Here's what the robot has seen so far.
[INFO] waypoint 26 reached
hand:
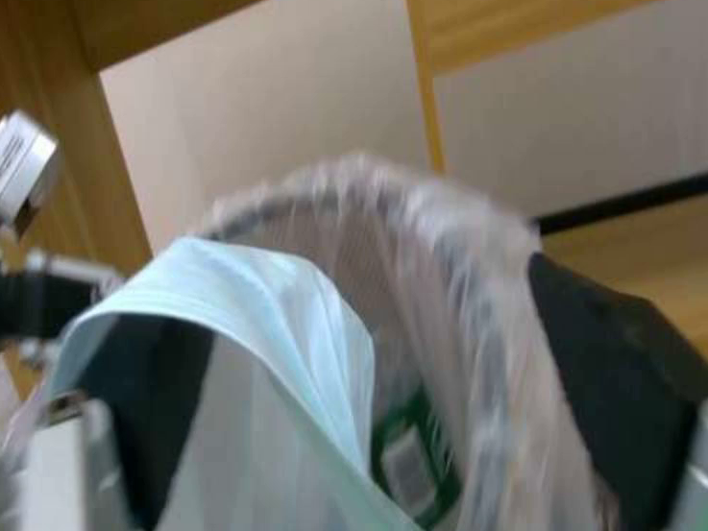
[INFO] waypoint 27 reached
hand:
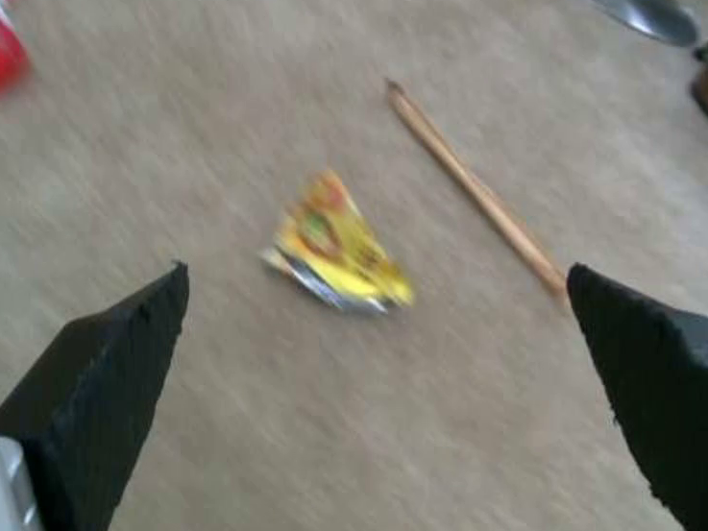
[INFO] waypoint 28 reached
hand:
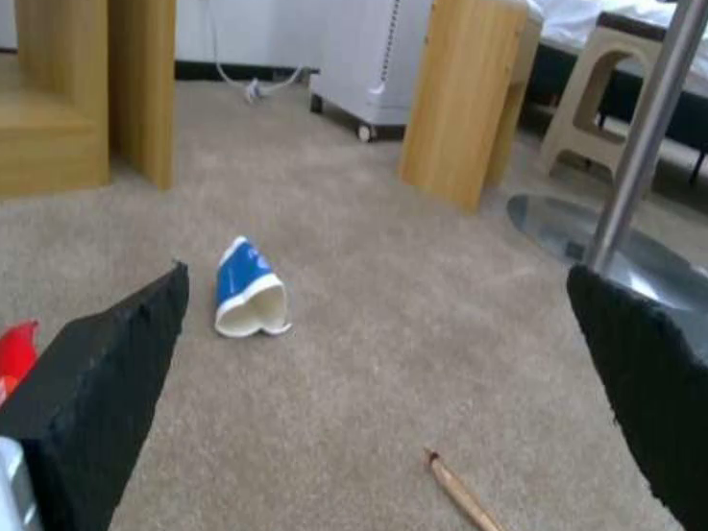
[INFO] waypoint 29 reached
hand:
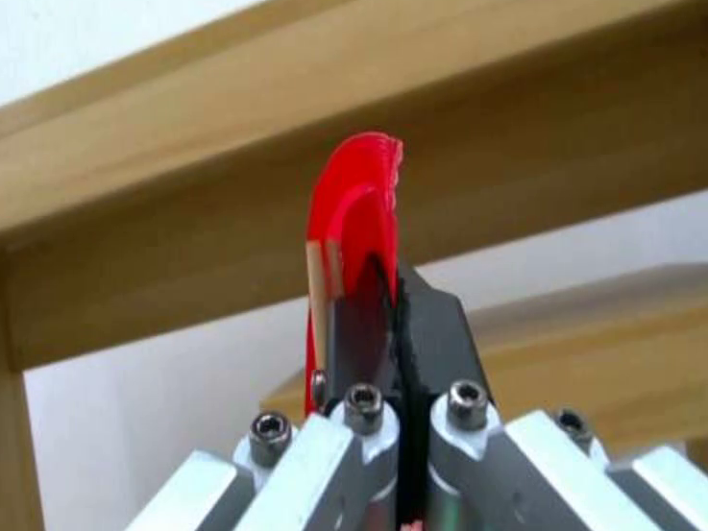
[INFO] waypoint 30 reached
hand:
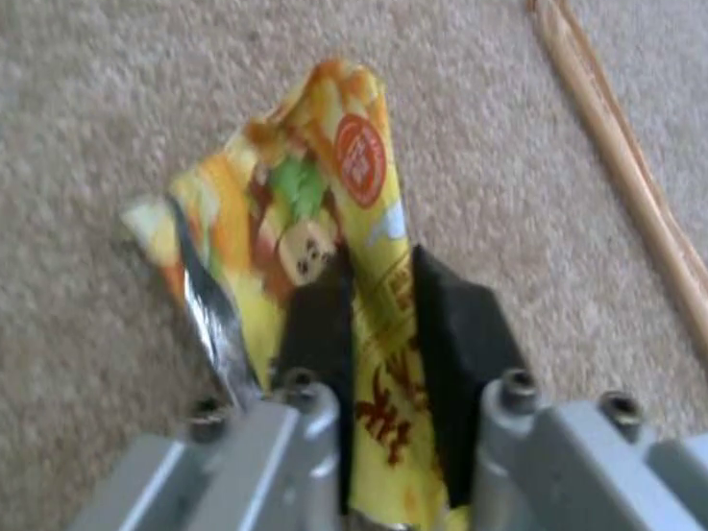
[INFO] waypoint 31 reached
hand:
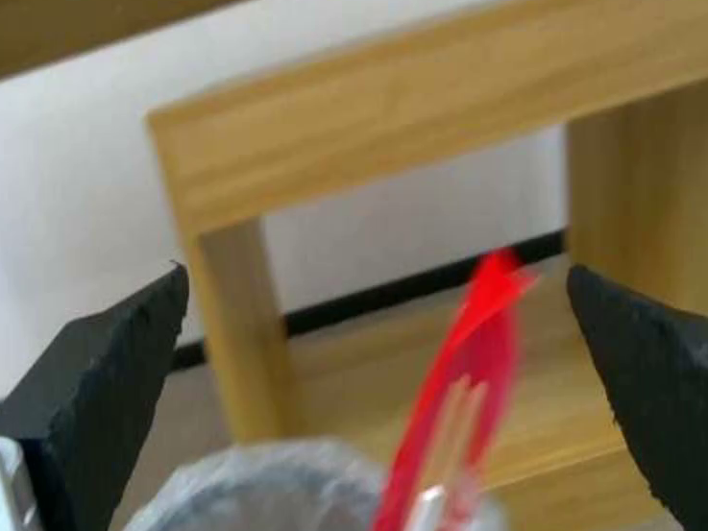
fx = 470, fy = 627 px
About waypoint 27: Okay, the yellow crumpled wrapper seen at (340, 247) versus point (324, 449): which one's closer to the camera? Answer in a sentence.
Between point (324, 449) and the yellow crumpled wrapper seen at (340, 247), the nearer to the camera turns out to be point (324, 449).
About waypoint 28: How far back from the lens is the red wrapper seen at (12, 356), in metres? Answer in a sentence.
The z-distance from the camera to the red wrapper seen at (12, 356) is 0.467 metres.
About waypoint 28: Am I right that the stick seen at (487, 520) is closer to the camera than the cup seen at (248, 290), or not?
Yes.
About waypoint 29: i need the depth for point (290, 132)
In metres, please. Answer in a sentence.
Point (290, 132) sits 0.443 metres from the camera.
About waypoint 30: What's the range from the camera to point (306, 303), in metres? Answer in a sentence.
The estimated depth of point (306, 303) from the camera is 0.104 metres.
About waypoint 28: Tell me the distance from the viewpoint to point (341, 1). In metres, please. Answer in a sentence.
Relative to the camera, point (341, 1) sits at a depth of 1.575 metres.
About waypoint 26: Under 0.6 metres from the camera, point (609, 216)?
No.
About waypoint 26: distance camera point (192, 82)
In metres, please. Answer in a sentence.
Along the camera's viewing axis, point (192, 82) is 1.226 metres out.
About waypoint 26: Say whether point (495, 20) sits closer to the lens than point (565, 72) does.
Yes.
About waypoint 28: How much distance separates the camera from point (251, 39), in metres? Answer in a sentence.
Point (251, 39) appears at a camera distance of 1.834 metres.
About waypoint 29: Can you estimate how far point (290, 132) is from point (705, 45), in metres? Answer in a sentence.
From point (705, 45) to point (290, 132) it is 0.642 metres.
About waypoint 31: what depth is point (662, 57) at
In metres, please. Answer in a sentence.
Along the camera's viewing axis, point (662, 57) is 0.438 metres out.
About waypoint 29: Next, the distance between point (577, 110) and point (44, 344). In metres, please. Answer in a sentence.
As the crow flies, point (577, 110) to point (44, 344) is 1.001 metres.
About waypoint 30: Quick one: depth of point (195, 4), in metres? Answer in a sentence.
The camera's distance to point (195, 4) comes out to 0.163 metres.
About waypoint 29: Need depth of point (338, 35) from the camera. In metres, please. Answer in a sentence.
The estimated depth of point (338, 35) from the camera is 0.438 metres.
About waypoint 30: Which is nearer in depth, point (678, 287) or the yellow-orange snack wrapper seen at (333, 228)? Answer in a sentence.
When point (678, 287) and the yellow-orange snack wrapper seen at (333, 228) are compared by distance to the camera, the closer is the yellow-orange snack wrapper seen at (333, 228).
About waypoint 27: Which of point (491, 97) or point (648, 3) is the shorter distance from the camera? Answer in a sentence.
Of point (491, 97) and point (648, 3), nearest the camera position is point (491, 97).
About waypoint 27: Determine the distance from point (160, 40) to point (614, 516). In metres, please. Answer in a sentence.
Going straight from point (160, 40) to point (614, 516) covers 0.519 metres.
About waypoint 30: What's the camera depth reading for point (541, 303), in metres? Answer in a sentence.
Point (541, 303) lies at roughly 0.192 metres from the camera.
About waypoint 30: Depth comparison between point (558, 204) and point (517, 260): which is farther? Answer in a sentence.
Of point (558, 204) and point (517, 260), the camera is farther from point (558, 204).
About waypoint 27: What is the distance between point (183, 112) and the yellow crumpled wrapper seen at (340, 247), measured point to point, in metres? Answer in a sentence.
Between point (183, 112) and the yellow crumpled wrapper seen at (340, 247), the distance is 0.181 metres.
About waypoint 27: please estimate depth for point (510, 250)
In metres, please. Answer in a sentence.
The range from the camera to point (510, 250) is 0.476 metres.
